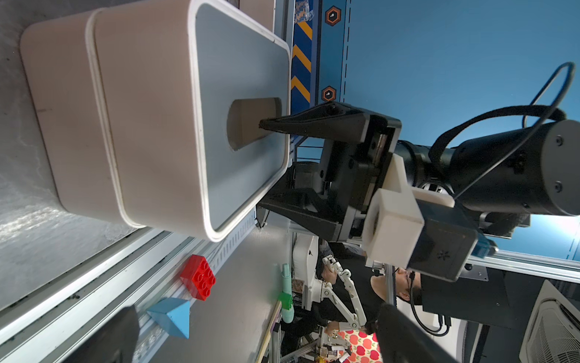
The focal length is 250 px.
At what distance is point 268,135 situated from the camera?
8.25 inches

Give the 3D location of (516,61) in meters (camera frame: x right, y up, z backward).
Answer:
(0.525, 0.264, -0.652)

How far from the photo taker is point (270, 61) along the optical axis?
19.5cm

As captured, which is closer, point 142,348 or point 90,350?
point 90,350

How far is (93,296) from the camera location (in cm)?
19.1

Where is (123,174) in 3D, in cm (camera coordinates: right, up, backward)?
(-9.6, 0.4, -13.2)

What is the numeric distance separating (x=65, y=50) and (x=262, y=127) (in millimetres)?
124

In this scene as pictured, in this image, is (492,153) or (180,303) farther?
(180,303)

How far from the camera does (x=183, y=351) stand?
31.9 centimetres

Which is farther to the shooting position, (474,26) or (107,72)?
(474,26)

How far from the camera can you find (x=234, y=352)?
0.491 metres

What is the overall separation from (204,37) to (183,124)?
0.039 metres

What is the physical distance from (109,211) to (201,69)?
101 mm

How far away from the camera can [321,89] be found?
778mm

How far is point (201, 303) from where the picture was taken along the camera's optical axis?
35.3 cm

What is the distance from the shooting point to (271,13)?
1.219 feet

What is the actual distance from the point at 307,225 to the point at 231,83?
13.1cm
